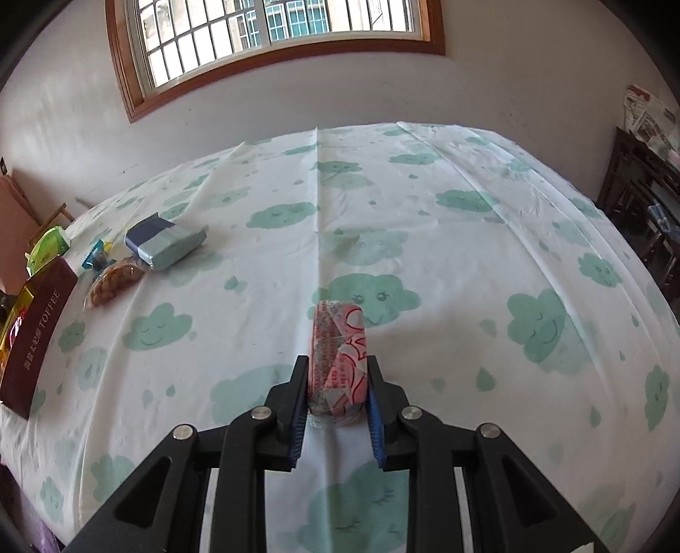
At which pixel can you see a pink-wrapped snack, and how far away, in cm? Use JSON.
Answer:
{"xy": [337, 357], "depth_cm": 10.1}

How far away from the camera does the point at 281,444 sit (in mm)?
68

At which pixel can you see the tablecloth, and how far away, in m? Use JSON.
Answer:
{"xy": [425, 238], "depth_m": 0.193}

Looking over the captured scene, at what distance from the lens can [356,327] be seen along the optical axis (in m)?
0.111

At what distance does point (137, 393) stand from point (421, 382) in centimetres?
17.8

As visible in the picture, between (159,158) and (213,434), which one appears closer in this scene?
(213,434)

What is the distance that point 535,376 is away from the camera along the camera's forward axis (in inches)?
4.26

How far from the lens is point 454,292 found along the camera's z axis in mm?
155

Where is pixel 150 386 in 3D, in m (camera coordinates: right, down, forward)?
(-0.121, 0.061, 0.132)

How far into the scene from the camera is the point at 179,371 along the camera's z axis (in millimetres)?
139

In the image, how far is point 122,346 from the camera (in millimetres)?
155

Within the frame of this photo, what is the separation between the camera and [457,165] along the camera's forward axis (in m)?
0.286

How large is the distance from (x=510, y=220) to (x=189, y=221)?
13.53 inches

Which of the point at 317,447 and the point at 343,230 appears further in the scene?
the point at 343,230

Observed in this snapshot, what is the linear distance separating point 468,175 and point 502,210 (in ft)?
0.267

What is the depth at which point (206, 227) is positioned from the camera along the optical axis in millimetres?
248

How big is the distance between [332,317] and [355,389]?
3.4 centimetres

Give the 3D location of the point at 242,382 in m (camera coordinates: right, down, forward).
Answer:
(-0.051, 0.049, 0.132)

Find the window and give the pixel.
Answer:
[272, 38]

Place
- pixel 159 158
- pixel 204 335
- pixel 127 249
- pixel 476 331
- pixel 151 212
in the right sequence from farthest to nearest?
pixel 159 158, pixel 151 212, pixel 127 249, pixel 204 335, pixel 476 331
